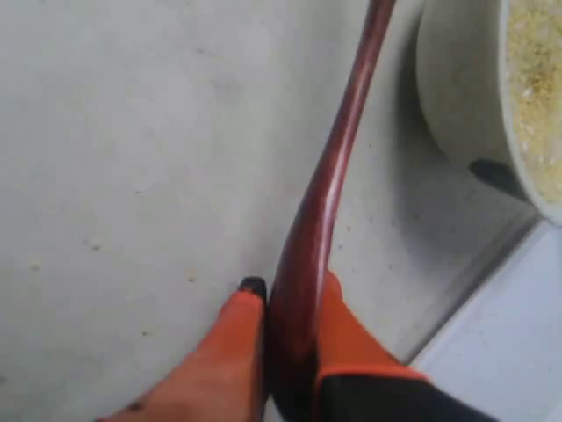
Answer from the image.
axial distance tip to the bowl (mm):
38
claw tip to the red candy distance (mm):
no red candy visible
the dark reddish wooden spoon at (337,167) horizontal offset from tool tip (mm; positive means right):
+11
